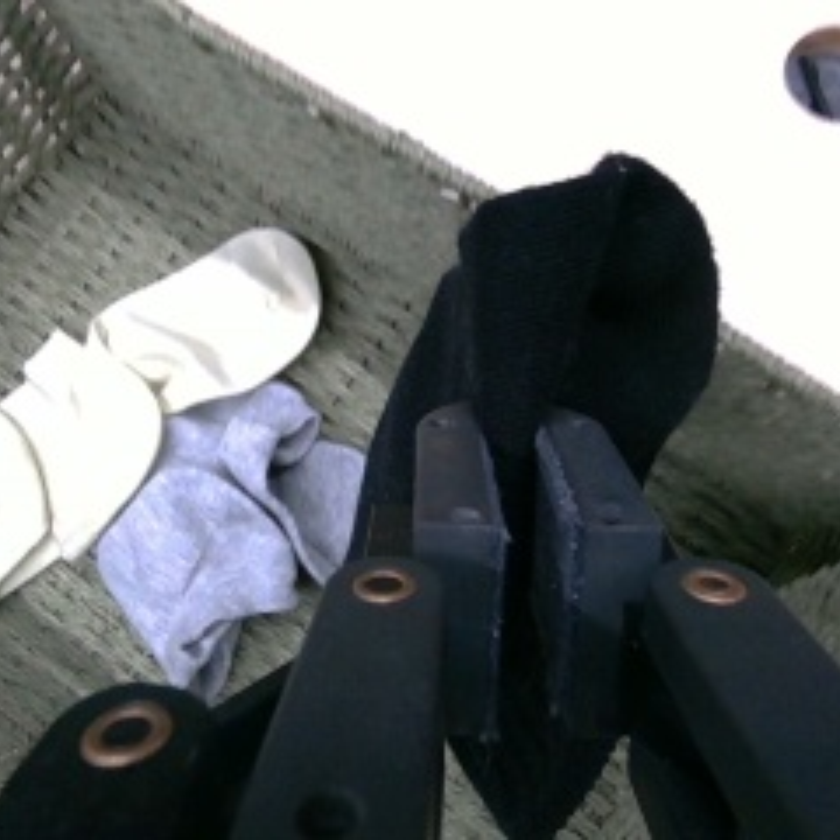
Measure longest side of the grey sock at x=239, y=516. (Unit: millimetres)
It's about 106 millimetres long.

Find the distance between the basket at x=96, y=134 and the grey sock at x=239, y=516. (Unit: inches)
About 8.3 inches apart.

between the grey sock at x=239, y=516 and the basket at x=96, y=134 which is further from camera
Farther: the basket

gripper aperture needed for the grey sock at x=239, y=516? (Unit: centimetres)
That'd be about 7.2 centimetres.

